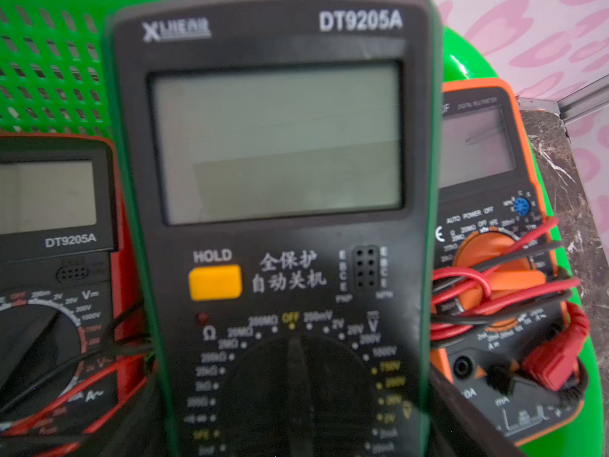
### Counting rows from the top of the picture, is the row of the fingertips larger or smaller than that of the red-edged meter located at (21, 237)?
larger

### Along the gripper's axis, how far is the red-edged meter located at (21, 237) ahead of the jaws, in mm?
43

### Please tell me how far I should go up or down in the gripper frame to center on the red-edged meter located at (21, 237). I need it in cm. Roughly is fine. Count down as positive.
-3

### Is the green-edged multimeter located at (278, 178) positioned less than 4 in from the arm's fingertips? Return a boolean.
true

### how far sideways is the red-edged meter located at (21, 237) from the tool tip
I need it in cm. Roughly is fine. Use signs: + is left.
13

